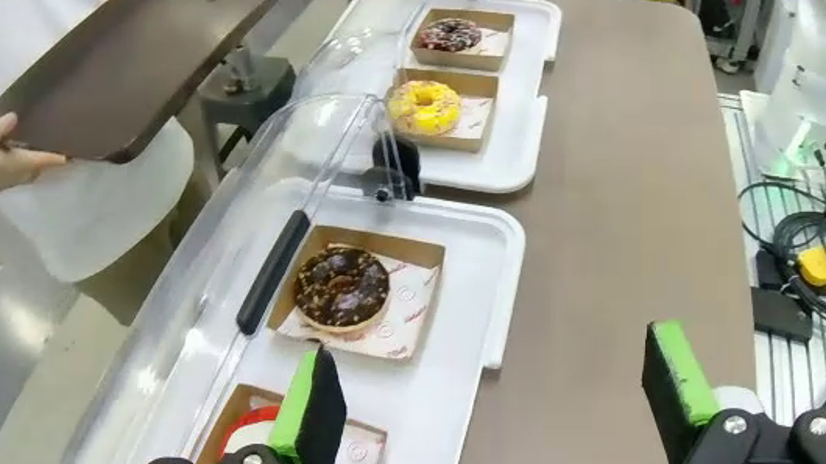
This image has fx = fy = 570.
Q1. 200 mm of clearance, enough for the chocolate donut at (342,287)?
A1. yes

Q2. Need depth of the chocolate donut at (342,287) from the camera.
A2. 0.521 m from the camera.

